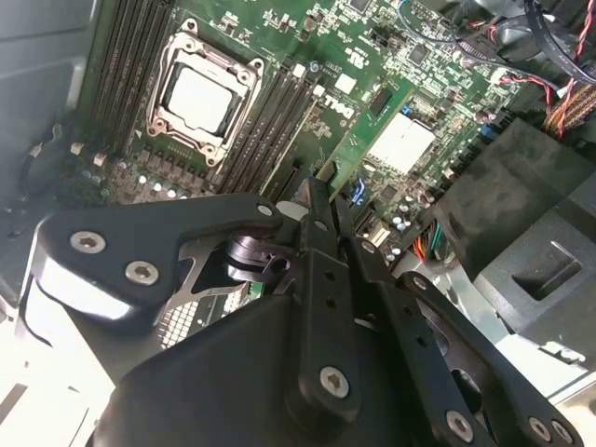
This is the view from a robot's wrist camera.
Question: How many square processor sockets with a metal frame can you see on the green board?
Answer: There is one square processor socket with a metal frame.

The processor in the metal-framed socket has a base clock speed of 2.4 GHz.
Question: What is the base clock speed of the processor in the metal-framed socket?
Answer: 2.4 GHz

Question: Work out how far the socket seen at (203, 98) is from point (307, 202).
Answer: 0.191 m

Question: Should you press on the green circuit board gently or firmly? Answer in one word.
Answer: Gently

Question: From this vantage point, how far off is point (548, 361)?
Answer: 0.235 m

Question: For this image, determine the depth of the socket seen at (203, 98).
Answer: 0.294 m

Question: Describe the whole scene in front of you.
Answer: Your black gripper is reaching into an open computer case. Behind it is a green circuit board with a metal-framed processor socket, rows of long dark slots and many small components. Coloured wires and dark plastic parts are on the right, and a grey case wall is on the left.

